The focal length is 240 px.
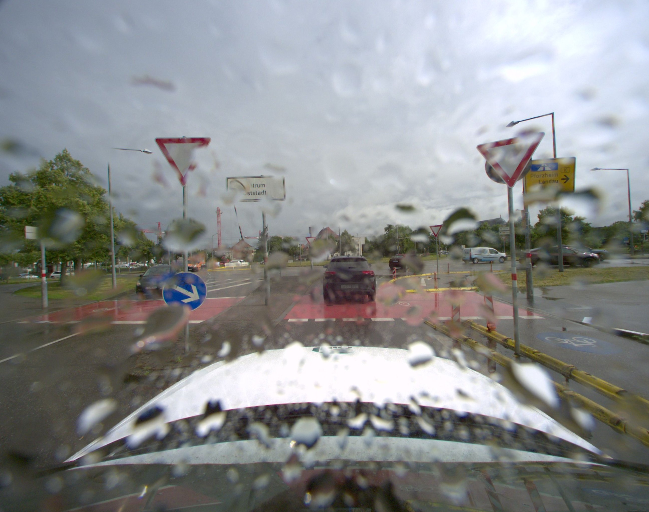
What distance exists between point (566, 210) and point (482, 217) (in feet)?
194

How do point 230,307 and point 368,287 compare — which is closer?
point 230,307

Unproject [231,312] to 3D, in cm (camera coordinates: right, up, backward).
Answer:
(-152, -90, -378)

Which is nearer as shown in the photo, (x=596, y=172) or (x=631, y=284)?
(x=596, y=172)

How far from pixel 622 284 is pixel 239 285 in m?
14.3

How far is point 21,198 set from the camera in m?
21.1

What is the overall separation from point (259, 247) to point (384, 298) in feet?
14.2

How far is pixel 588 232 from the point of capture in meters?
45.0

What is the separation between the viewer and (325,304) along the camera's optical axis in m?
7.64

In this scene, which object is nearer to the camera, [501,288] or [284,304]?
[284,304]

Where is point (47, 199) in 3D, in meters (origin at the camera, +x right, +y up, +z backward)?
(-21.74, 4.17, -18.73)

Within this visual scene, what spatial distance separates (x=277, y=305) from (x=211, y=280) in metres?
4.04

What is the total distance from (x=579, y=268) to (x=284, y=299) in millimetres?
18735

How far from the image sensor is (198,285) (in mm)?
3710

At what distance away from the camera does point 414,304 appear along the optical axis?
24.6 feet

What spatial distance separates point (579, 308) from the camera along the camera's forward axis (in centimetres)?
622

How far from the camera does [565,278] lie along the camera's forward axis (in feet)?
38.9

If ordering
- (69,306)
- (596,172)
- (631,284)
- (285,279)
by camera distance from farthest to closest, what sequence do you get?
1. (285,279)
2. (69,306)
3. (631,284)
4. (596,172)

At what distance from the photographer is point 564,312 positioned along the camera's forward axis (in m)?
6.01

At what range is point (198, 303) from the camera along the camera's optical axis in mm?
3713

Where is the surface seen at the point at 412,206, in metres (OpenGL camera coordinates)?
(5.21, 2.93, -15.13)

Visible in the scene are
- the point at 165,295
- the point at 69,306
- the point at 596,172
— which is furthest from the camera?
the point at 69,306

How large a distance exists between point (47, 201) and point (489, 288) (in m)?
30.1
